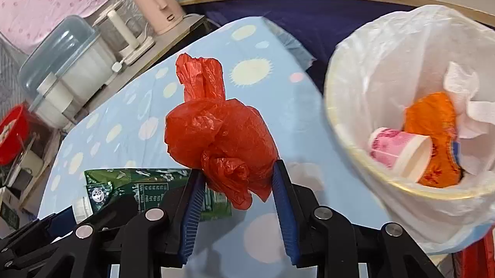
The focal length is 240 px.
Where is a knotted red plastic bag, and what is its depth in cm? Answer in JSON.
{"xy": [218, 136], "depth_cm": 10.6}
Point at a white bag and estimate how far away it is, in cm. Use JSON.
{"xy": [393, 51], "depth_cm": 25.9}
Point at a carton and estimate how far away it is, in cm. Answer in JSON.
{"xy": [145, 185], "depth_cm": 15.1}
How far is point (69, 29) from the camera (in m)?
0.69
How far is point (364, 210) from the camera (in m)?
0.17
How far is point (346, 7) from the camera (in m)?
0.45
